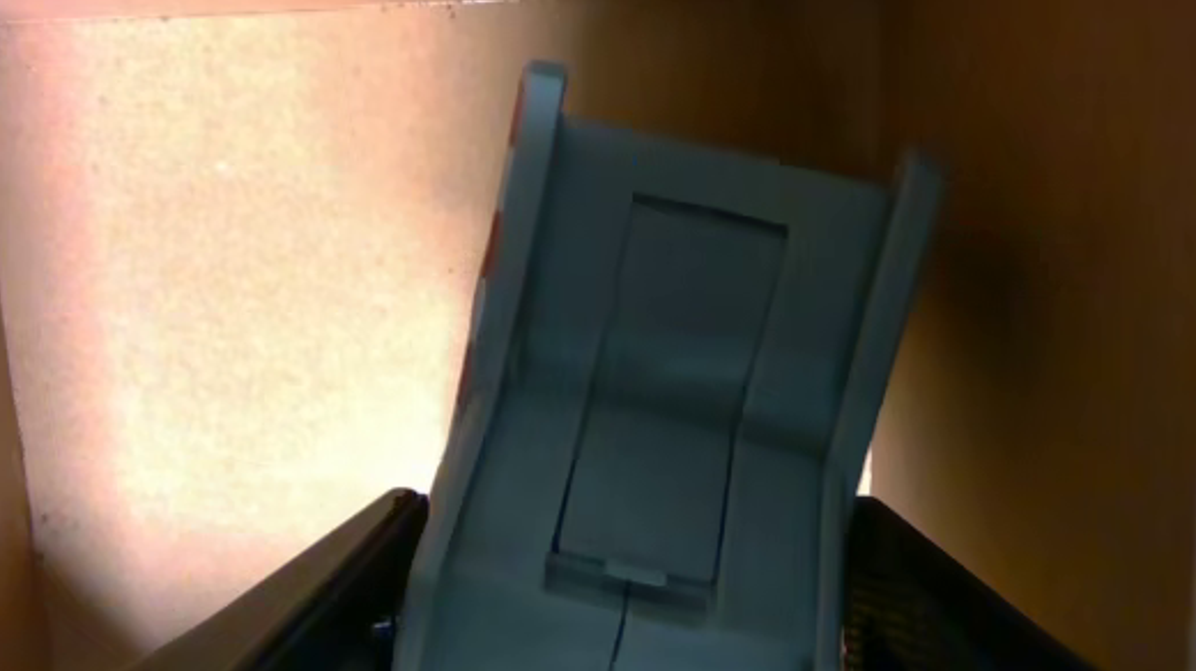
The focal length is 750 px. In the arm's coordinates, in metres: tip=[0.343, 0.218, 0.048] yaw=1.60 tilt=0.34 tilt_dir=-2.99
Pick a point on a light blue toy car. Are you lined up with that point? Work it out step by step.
Light blue toy car: at (668, 400)
Spot straight below the gripper: (624, 555)
Offset right in the picture ≈ 0.006 m
Offset up in the picture ≈ 0.022 m
Picture right, in the arm's axes = (cos(yaw), sin(yaw)) = (cos(1.60), sin(1.60)) = (-0.029, 1.000)
Picture up, in the arm's axes = (-sin(yaw), cos(yaw)) = (-1.000, -0.029)
Move = offset right · picture right + offset up · picture up = 0.006 · (-0.029, 1.000) + 0.022 · (-1.000, -0.029) = (-0.022, 0.005) m
Goal = tip + move = (0.343, 0.218) + (-0.022, 0.005) = (0.321, 0.223) m
Length of the move = √((-0.022)² + 0.005²) = 0.023 m
Lined up (within 0.02 m)? 0.023 ≥ 0.02, so no
